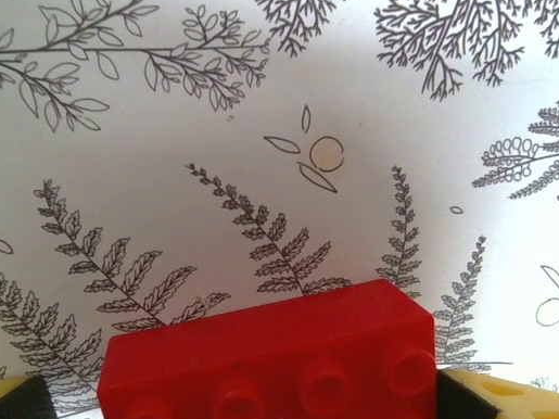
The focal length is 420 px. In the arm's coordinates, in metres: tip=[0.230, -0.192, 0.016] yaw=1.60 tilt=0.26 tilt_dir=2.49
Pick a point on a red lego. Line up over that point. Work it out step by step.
Red lego: pixel (271, 392)
Spot straight below the gripper: (234, 390)
Offset right in the image ≈ 0.004 m
Offset up in the image ≈ 0.009 m
Image right, in the arm's axes = (cos(yaw), sin(yaw)) = (cos(1.60), sin(1.60)) = (-0.029, 1.000)
Image up, in the arm's axes = (-sin(yaw), cos(yaw)) = (-1.000, -0.029)
Move = offset right · image right + offset up · image up = 0.004 · (-0.029, 1.000) + 0.009 · (-1.000, -0.029) = (-0.009, 0.004) m
Target = tip + move = (0.230, -0.192) + (-0.009, 0.004) = (0.221, -0.188) m
Length of the move = √((-0.009)² + 0.004²) = 0.010 m
Lined up before the move (within 0.02 m)? 0.010 < 0.02, so yes
